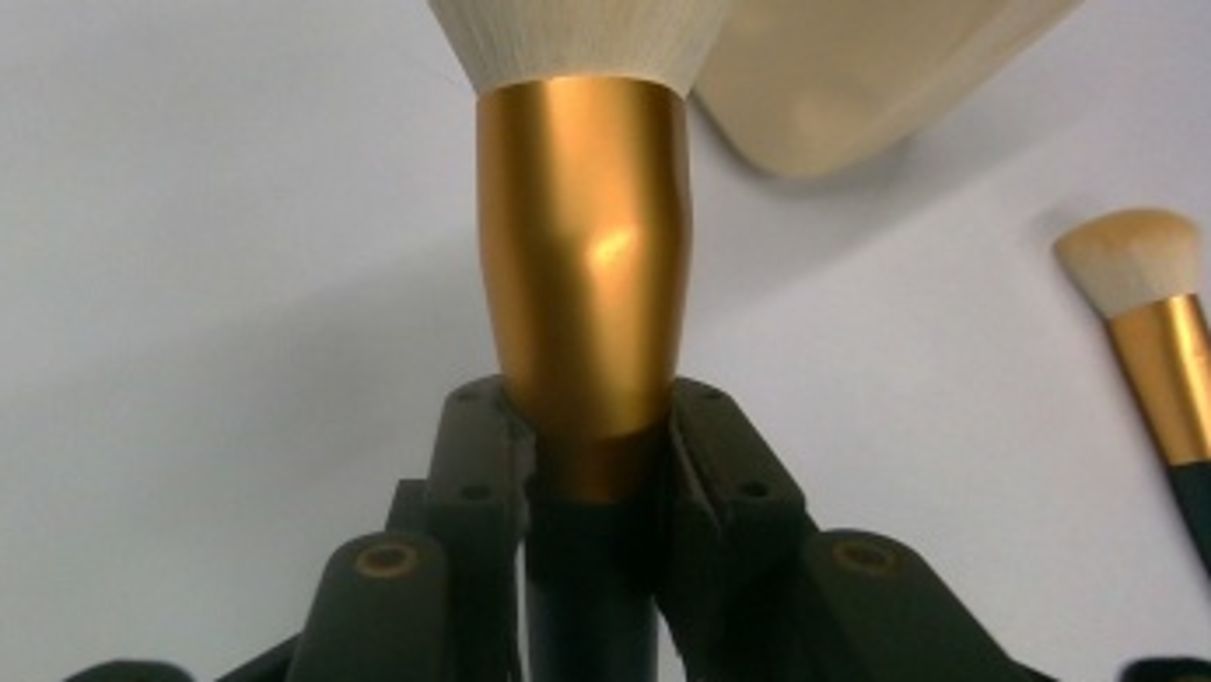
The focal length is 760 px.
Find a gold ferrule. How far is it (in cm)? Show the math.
Location: (586, 194)
Opposite edges: (580, 78), (592, 497)
Apparent size = √((592 − 580)² + (497 − 78)²) = 419 px
True size ≈ 4.3 cm
Distance from the camera = focal length × true size / apparent size = 760 × 4.3 / 419 = 7.8 cm
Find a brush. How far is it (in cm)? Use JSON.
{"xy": [1132, 253], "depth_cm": 21.4}
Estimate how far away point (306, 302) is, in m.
0.167
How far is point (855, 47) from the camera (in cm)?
16.5
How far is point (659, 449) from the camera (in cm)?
8.2
